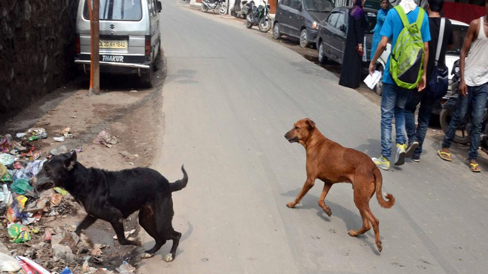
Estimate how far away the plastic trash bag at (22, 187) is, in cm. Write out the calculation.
Opposite edges: (9, 188), (32, 188)
Real size ≈ 24.2 cm
Apparent size = 32 - 9 = 23 px
Focal length ≈ 490 px
Depth = focal length × real size / apparent size = 490 × 24.2 / 23 = 515.6 cm
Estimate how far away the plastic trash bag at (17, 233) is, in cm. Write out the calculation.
Opposite edges: (7, 233), (30, 233)
Real size ≈ 21.4 cm
Apparent size = 30 - 7 = 23 px
Depth = focal length × real size / apparent size = 490 × 21.4 / 23 = 455.9 cm
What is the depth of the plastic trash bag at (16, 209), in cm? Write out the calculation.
Opposite edges: (20, 195), (8, 224)
Real size ≈ 31.4 cm
Apparent size = √((20 - 8)² + (224 - 195)²) = 31 px
Depth = focal length × real size / apparent size = 490 × 31.4 / 31 = 496.3 cm
